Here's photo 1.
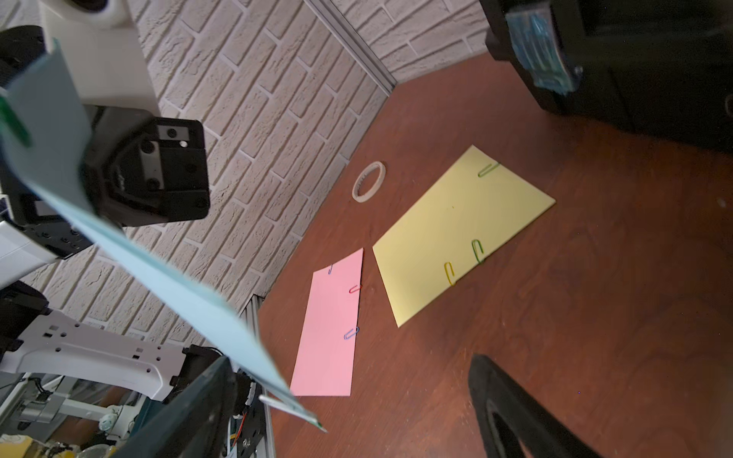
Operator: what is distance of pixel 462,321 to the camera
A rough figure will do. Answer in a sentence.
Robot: Relative to the camera, pixel 462,321 sits at a depth of 26 cm.
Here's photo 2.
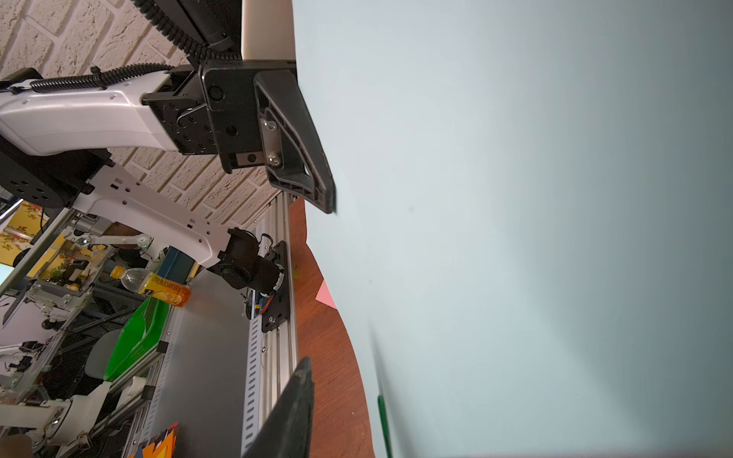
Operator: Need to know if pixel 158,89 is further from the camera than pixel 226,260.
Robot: no
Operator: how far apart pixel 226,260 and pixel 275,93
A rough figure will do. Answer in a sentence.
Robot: The segment joining pixel 226,260 and pixel 275,93 has a length of 41 cm.
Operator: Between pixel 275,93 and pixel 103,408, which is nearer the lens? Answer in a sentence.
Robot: When pixel 103,408 and pixel 275,93 are compared by distance to the camera, the closer is pixel 275,93.
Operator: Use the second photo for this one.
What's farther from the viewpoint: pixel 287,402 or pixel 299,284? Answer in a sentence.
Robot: When pixel 287,402 and pixel 299,284 are compared by camera distance, the farther is pixel 299,284.
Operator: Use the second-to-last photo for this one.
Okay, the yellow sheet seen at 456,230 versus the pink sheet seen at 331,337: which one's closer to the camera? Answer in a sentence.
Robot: Comparing the yellow sheet seen at 456,230 and the pink sheet seen at 331,337, the smaller distance from the camera belongs to the yellow sheet.
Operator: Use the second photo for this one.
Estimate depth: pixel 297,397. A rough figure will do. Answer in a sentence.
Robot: Pixel 297,397 sits 7 cm from the camera.
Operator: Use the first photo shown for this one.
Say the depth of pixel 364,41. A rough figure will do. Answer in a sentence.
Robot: Looking through the camera, pixel 364,41 is about 71 cm away.
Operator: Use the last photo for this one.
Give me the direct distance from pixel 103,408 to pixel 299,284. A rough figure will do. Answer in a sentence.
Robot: Measured in 3D, the distance from pixel 103,408 to pixel 299,284 is 79 cm.
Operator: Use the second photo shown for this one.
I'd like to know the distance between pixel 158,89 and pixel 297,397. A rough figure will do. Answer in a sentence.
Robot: In the real scene, pixel 158,89 and pixel 297,397 are separated by 27 cm, point to point.
